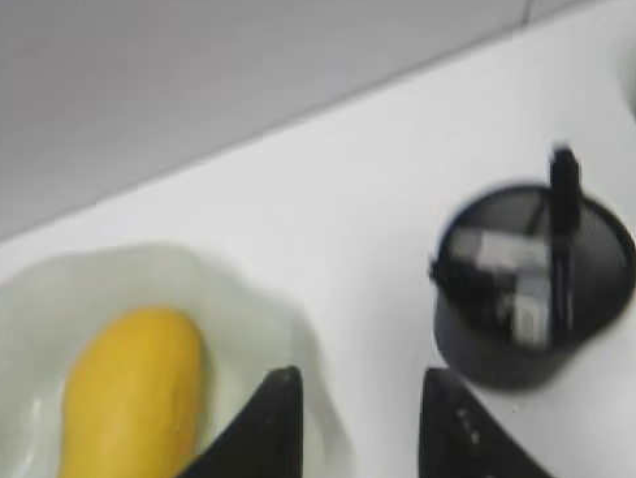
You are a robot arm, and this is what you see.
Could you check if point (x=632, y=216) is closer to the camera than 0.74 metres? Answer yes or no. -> Yes
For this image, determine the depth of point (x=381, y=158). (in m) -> 0.415 metres
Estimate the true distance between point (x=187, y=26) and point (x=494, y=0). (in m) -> 0.207 metres
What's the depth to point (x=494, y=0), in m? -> 0.422 metres
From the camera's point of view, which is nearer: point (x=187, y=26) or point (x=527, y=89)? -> Point (x=187, y=26)
